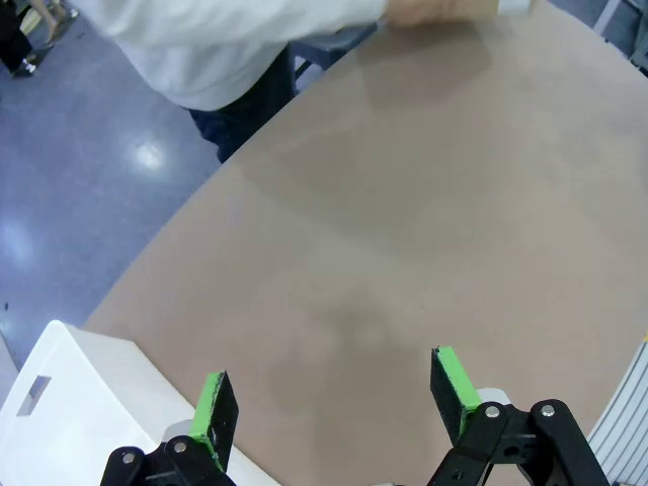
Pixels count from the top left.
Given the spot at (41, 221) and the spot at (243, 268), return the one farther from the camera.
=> The spot at (41, 221).
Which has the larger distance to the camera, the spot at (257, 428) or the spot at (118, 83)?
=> The spot at (118, 83).
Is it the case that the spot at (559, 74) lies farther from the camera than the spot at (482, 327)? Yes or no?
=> Yes.
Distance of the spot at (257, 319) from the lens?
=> 41.6 cm.
